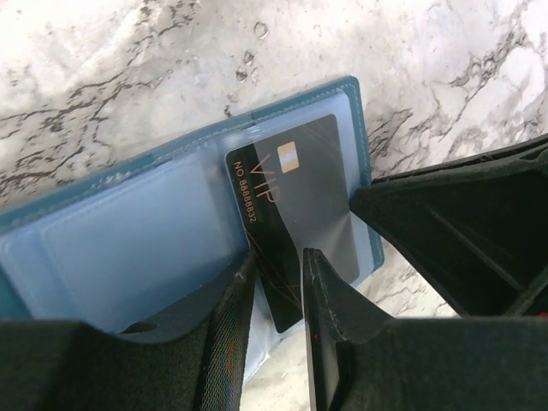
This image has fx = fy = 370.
(1) Which is nearest the camera out of the spot at (253,53) and the spot at (139,53)?
Solution: Going with the spot at (139,53).
(2) From the camera's point of view, how much farther is the spot at (420,313) than the spot at (265,170), in mm?
Solution: Close to 99 millimeters.
(3) Is it the case that the spot at (299,186) lies farther from the camera than the spot at (475,70)?
Solution: No.
(4) Let me know the depth of the spot at (98,109). Answer in mm.
Solution: The spot at (98,109) sits about 116 millimeters away.
(5) How far apart, point to point, are the spot at (420,313) and the spot at (265,170), in mm?
Solution: Approximately 168 millimeters.
(6) Determine the distance from the spot at (253,53) to the spot at (98,109). Answer in mm.
Solution: Best guess: 59 millimeters.
